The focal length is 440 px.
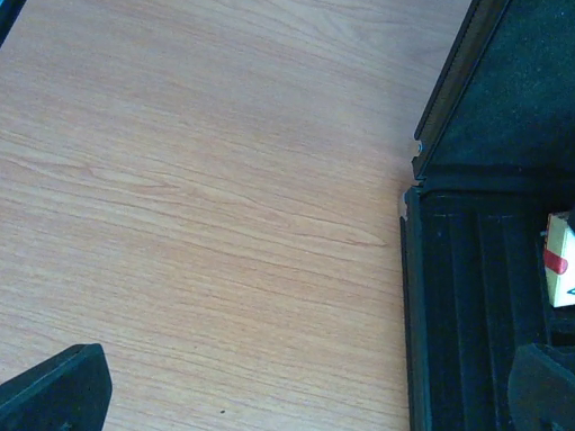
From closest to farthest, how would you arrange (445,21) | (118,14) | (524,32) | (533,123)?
(524,32) < (533,123) < (118,14) < (445,21)

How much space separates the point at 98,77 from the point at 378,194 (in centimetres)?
23.3

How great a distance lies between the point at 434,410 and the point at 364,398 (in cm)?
4.7

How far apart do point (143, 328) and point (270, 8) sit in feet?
0.89

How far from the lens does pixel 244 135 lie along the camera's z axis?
0.34 meters

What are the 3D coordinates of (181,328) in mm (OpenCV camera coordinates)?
(-71, 76, 301)

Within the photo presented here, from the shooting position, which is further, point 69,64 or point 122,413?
point 69,64

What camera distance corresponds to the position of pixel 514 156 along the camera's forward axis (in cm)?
29.5

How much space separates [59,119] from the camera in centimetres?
33.0

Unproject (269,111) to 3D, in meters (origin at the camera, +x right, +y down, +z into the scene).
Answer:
(-0.014, -0.081, 0.345)

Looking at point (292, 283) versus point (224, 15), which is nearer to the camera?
point (292, 283)

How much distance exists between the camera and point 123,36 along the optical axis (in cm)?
35.1

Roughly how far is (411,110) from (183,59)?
0.614 ft

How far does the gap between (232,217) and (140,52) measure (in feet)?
0.50

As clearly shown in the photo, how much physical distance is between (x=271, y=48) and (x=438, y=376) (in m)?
0.28

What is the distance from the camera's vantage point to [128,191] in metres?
0.32

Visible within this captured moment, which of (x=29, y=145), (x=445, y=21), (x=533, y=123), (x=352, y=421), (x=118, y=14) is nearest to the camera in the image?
(x=533, y=123)

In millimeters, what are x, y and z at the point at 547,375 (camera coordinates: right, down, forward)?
(48, 30, 79)

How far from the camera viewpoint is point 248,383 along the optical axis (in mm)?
295

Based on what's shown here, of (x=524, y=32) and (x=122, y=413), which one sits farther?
(x=122, y=413)

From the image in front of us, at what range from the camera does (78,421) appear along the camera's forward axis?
85mm

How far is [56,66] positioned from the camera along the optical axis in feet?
1.12

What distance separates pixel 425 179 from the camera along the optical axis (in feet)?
1.00
